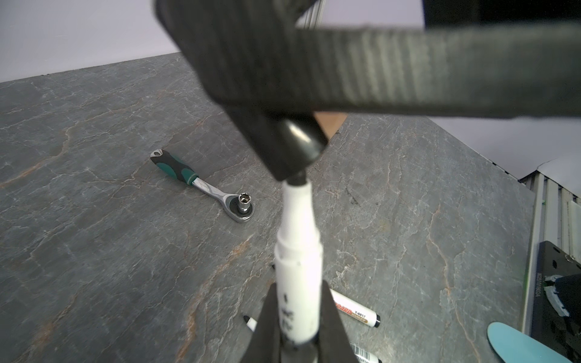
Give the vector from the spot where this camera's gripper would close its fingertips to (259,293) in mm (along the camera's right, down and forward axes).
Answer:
(-36, 65, 123)

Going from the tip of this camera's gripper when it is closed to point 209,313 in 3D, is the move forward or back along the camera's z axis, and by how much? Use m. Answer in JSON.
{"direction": "forward", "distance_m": 0.104}

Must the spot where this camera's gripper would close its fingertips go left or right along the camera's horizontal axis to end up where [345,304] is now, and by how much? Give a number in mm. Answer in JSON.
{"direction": "right", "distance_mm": 56}

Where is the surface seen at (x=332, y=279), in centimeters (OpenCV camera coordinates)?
(4.6, 11.2, 24.2)

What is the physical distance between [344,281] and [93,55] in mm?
537

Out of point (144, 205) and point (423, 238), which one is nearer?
point (144, 205)

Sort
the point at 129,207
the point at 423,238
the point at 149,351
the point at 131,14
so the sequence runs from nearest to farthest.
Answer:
1. the point at 149,351
2. the point at 129,207
3. the point at 423,238
4. the point at 131,14

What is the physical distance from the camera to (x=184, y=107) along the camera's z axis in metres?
0.35

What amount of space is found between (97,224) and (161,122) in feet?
0.53

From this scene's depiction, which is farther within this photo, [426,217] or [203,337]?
[426,217]

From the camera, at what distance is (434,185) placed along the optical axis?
0.37 metres

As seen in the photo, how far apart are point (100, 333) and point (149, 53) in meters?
0.45

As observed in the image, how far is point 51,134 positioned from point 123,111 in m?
0.08

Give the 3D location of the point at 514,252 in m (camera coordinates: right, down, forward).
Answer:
(0.351, 0.110, 0.324)

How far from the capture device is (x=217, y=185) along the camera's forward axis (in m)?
0.28

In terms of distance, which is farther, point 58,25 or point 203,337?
point 58,25

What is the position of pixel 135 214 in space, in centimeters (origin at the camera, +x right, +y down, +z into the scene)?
(-18.2, 3.9, 23.6)

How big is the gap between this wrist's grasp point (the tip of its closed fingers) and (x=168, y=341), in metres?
0.17

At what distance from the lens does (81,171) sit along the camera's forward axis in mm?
250

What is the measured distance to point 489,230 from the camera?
34.0 centimetres

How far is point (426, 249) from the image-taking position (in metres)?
0.29

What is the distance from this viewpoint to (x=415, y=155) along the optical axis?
410 millimetres

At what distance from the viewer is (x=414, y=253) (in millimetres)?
285

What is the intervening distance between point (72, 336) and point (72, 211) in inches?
4.66

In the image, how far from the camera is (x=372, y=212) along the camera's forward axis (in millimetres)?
309

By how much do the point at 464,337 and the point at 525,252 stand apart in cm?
20.9

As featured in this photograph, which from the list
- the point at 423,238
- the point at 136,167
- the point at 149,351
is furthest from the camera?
the point at 423,238
